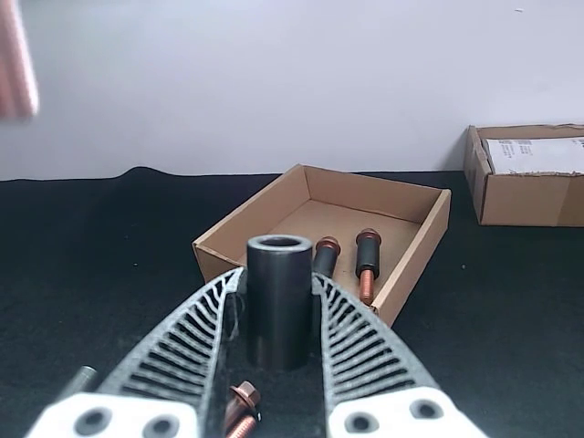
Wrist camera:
**the point at (363, 84) or the point at (552, 164) nearer to camera
Answer in a sentence.**
The point at (552, 164) is in front.

**The point at (577, 401): more than 40 centimetres from the lens or not? Return a boolean.**
False

**Please report the distance between the lens and the point at (463, 191). Tell me briefly.**
Close to 41.8 centimetres.

**Give the depth of the point at (27, 34) relative to the camera. Tell me briefly.**
Roughly 47.7 centimetres.

**I need to know: is the point at (367, 159) nearer the camera than the point at (195, 423) is? Return a boolean.**
False

**Can you estimate how far the point at (363, 84) is from the point at (367, 159)? Tell me briefly.**
Around 8.6 centimetres, point to point.

